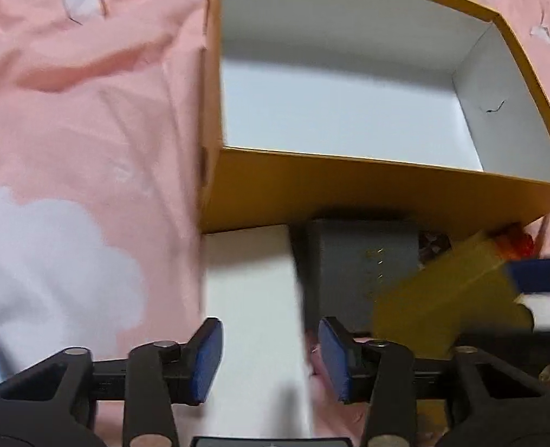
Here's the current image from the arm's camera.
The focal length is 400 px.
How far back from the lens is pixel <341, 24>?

About 37.7 cm.

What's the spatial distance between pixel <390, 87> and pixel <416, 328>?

About 33.1 cm.

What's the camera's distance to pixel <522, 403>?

About 6.1 cm.

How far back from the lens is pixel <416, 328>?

About 14.8 cm.

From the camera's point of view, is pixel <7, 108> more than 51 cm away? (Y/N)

N.

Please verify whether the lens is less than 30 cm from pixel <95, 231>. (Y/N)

Y.

